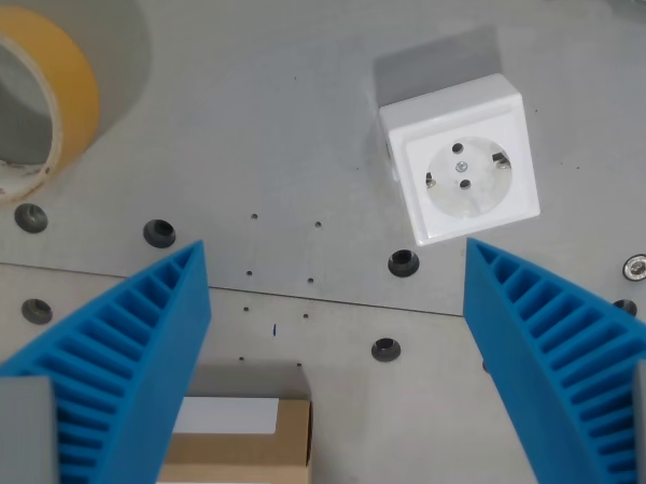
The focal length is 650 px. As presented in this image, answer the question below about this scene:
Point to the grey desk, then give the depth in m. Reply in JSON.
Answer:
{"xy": [267, 119], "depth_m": 0.342}

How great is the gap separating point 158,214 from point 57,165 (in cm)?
7.2

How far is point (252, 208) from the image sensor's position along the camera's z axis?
363 mm

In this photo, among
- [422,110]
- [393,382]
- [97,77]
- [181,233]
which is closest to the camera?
[422,110]

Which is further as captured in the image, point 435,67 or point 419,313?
point 419,313

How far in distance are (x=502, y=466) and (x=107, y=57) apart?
0.351 m

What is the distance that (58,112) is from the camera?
29.1 cm

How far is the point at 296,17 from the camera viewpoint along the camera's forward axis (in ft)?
1.051

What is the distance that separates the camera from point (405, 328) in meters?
0.395

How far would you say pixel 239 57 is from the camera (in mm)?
329

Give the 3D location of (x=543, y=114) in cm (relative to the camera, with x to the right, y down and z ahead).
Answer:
(11.4, -6.6, 33.8)

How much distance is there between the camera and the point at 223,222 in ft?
1.202

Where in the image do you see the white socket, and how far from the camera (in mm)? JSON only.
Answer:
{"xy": [460, 159], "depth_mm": 315}

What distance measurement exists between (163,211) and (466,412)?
229 mm

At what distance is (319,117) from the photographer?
341mm

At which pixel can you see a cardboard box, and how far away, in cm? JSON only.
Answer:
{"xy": [238, 452], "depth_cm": 36.8}

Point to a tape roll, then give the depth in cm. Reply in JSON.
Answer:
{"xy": [51, 87], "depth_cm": 28.8}

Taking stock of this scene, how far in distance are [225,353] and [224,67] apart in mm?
173

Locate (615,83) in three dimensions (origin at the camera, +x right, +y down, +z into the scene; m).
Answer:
(0.148, -0.080, 0.331)

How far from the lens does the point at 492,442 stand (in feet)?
1.410

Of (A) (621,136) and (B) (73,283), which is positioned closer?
(A) (621,136)
